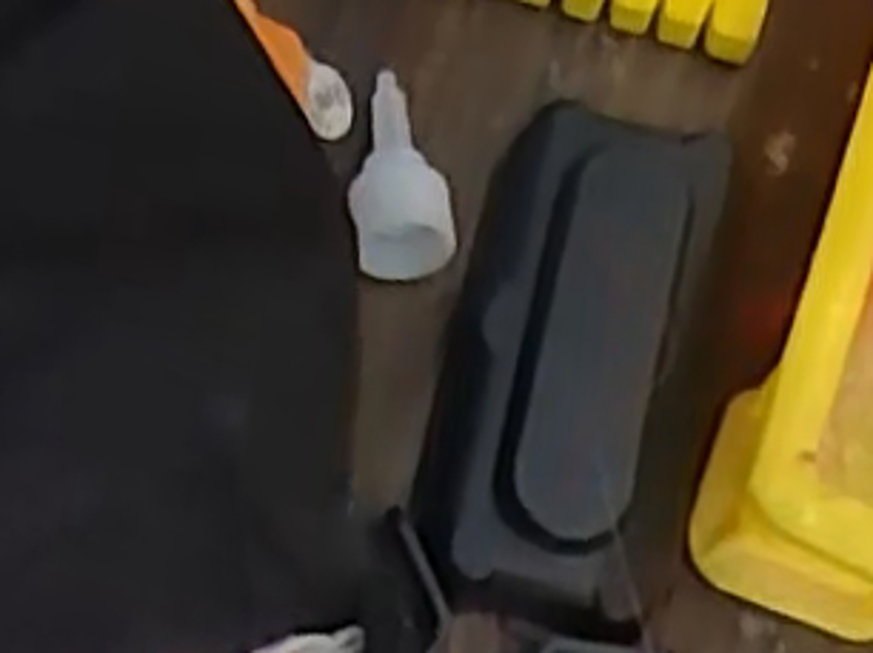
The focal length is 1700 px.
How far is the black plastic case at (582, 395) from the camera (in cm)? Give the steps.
Edge pixels: (619, 118), (506, 614)
Physical span ≈ 10.3 cm
Span in the image = √((619 - 506)² + (614 - 118)²) = 509 px
Depth = focal length · physical span / span in the image = 1700 · 10.3 / 509 = 34.4 cm
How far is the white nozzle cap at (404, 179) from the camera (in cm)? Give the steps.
Edge pixels: (380, 69), (415, 280)
Physical span ≈ 4.6 cm
Span in the image = √((415 - 380)² + (280 - 69)²) = 214 px
Depth = focal length · physical span / span in the image = 1700 · 4.6 / 214 = 36.5 cm
